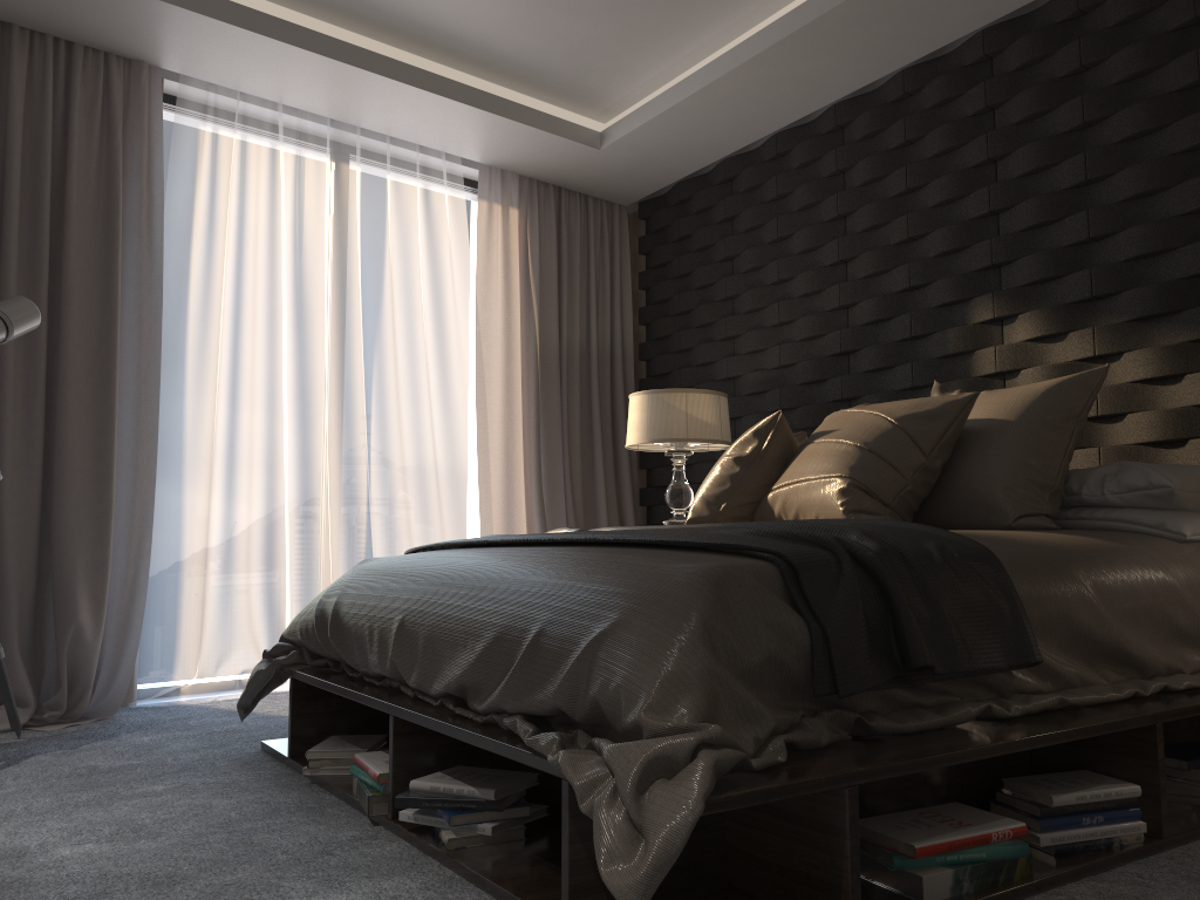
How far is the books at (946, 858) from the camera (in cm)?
178.6
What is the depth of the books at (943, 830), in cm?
178.8
